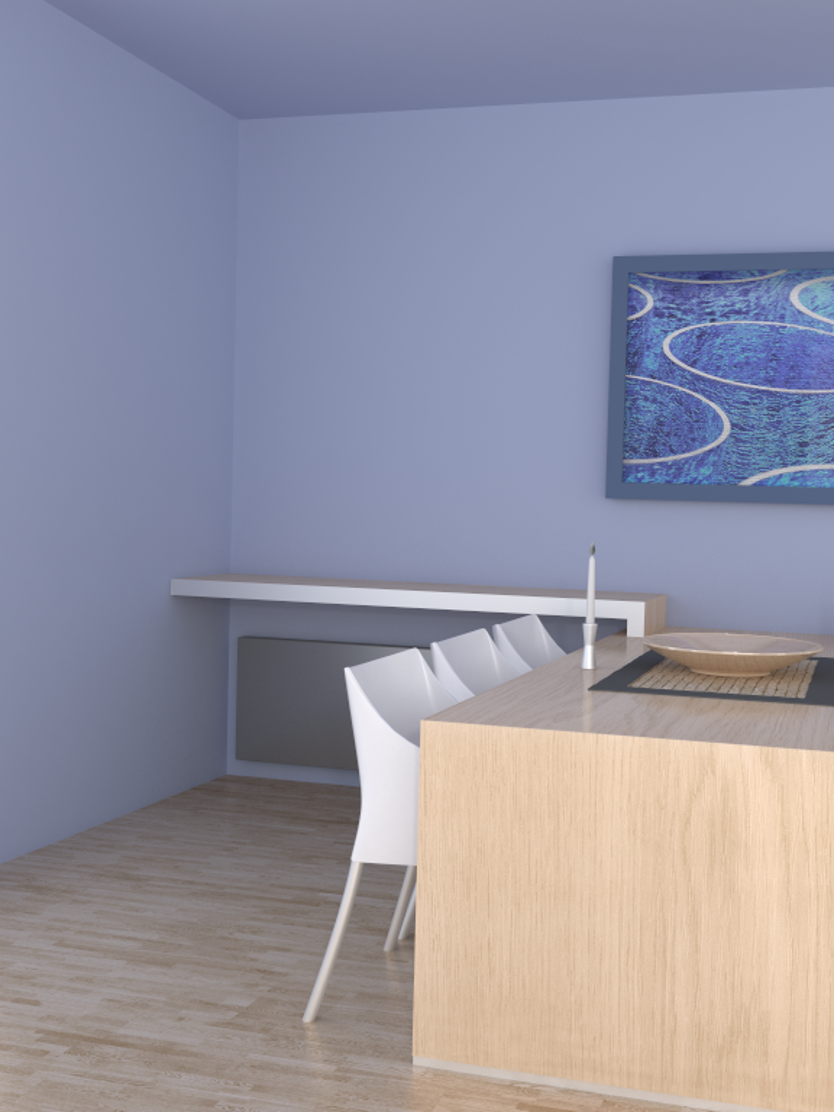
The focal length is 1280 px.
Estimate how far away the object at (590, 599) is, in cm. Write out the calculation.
Opposite edges: (593, 543), (587, 670)
Physical size ≈ 34.8 cm
Size in pixels = √((593 − 587)² + (670 − 543)²) = 127 px
Distance = focal length × physical size / size in pixels = 1280 × 34.8 / 127 = 350.7 cm
